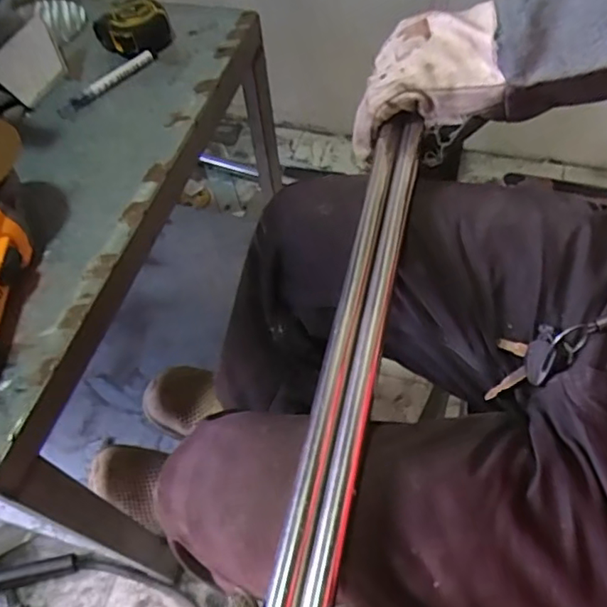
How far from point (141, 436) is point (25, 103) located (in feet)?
1.556

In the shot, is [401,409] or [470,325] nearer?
[470,325]

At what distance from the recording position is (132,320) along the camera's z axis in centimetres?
94.7

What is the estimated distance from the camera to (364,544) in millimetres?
323

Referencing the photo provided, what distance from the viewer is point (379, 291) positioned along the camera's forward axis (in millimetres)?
410

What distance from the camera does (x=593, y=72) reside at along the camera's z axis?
42.6 cm

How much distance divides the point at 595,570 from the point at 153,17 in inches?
27.54

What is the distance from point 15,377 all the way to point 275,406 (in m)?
0.278

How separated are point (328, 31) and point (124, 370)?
38.03 inches

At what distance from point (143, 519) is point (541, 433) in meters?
0.541

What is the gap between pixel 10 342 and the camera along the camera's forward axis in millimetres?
489

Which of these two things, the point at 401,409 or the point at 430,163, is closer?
the point at 430,163

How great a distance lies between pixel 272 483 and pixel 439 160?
32.3 centimetres

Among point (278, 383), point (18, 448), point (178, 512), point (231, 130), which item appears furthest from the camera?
point (231, 130)

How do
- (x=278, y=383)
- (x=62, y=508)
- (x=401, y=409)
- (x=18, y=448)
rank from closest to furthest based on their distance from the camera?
(x=18, y=448) < (x=62, y=508) < (x=278, y=383) < (x=401, y=409)

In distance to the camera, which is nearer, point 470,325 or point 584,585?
point 584,585

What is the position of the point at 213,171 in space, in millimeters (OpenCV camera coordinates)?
(-210, -308, 1350)

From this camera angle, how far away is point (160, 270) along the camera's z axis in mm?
1006

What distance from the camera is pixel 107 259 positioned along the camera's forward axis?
20.58 inches

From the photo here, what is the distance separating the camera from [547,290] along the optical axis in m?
0.426

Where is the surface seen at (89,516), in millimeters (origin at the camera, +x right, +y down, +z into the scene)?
(-208, 208, 551)

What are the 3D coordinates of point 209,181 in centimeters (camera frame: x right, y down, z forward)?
(-21.8, -28.2, 133.5)

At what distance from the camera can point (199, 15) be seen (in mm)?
721
